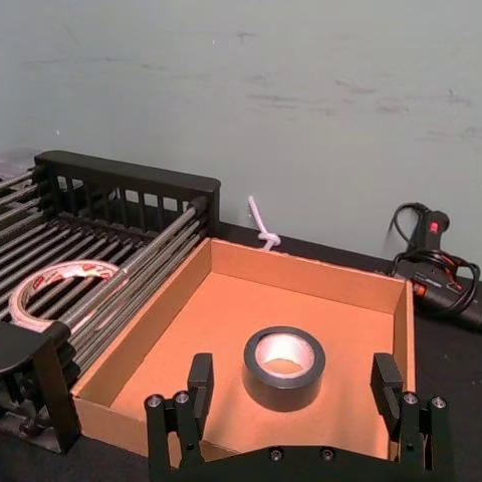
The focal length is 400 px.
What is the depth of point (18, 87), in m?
0.531
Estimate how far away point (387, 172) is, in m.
0.423
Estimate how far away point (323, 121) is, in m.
0.418
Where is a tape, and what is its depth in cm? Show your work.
Position in the image: (284, 360)
Edges: (282, 411), (285, 327)
Size in pixels = sqrt((285 - 282)^2 + (411 - 327)^2) = 84 px
Real size: about 6.2 cm
Distance = focal length * real size / size in pixels = 400 * 6.2 / 84 = 29.5 cm
